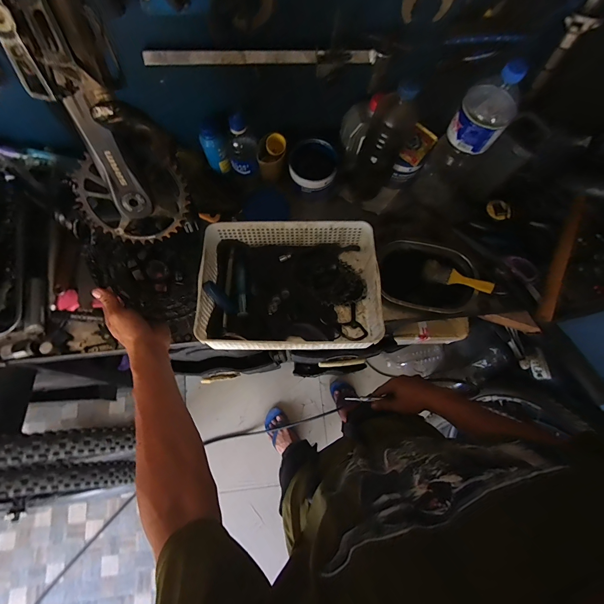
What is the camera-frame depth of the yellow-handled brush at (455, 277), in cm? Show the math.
Edge pixels: (422, 269), (495, 286)
True size parallel to the image plane ≈ 15.7 cm
Apparent size = √((495 − 422)² + (286 − 269)²) = 75 px
Focal length ≈ 320 px
Distance = focal length × true size / apparent size = 320 × 15.7 / 75 = 67.0 cm
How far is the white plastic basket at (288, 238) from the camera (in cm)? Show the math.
Edge pixels: (198, 285), (380, 285)
True size parallel to the image plane ≈ 35.6 cm
Apparent size = 380 − 198 = 182 px
Distance = focal length × true size / apparent size = 320 × 35.6 / 182 = 62.6 cm
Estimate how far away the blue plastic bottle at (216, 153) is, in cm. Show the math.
Edge pixels: (207, 126), (223, 174)
True size parallel to the image plane ≈ 10.5 cm
Apparent size = √((223 − 207)² + (174 − 126)²) = 51 px
Distance = focal length × true size / apparent size = 320 × 10.5 / 51 = 65.9 cm
